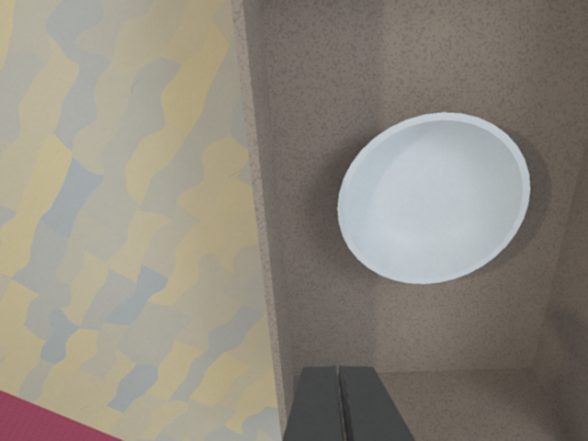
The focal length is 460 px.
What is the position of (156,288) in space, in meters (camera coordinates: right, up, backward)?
(-0.078, -0.039, -0.261)

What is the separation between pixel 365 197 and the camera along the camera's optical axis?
22.1 cm

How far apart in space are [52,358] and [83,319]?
0.041 m

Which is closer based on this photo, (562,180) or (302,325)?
(562,180)

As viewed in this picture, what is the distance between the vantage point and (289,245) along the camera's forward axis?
0.242 m

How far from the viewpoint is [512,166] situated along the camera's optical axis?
20.0cm

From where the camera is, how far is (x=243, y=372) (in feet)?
0.951

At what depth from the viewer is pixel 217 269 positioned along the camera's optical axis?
25.4 centimetres

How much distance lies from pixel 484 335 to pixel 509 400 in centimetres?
3.7

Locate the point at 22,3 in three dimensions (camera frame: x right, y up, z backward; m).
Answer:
(-0.114, 0.091, -0.194)

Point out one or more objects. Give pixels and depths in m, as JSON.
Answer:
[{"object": "bin", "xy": [477, 324], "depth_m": 0.265}, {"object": "bowl", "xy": [434, 197], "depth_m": 0.224}]

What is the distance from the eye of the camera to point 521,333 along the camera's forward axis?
0.875 feet

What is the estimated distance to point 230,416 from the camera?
309 mm

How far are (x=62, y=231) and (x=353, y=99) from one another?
16.6 centimetres

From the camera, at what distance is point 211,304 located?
0.871 ft

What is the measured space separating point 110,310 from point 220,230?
0.288ft

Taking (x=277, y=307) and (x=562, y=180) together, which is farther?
(x=562, y=180)

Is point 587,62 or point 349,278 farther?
point 349,278
